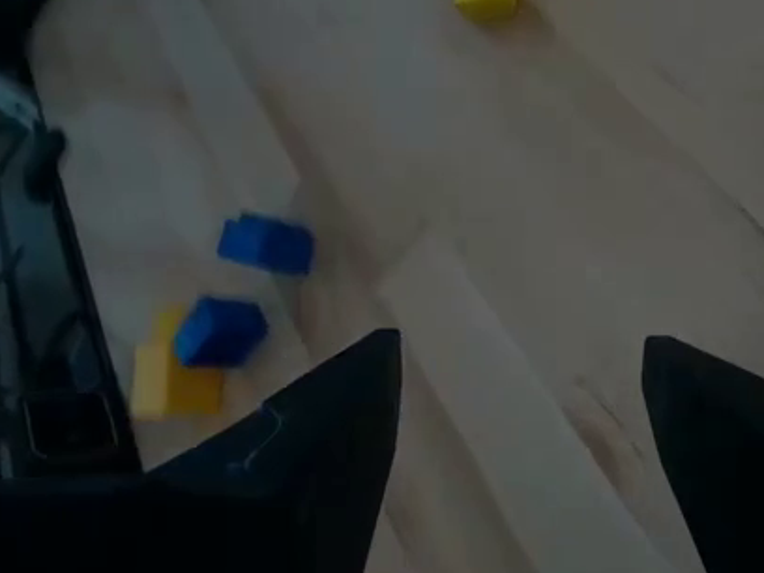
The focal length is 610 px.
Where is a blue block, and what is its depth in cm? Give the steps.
Location: (223, 330)
Edges: (178, 331), (266, 331)
Apparent size = 266 - 178 = 88 px
Physical size ~ 4.1 cm
Distance = focal length * physical size / apparent size = 610 * 4.1 / 88 = 28.4 cm
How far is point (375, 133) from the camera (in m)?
0.29
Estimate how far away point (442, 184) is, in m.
0.27
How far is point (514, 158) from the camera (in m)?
0.25
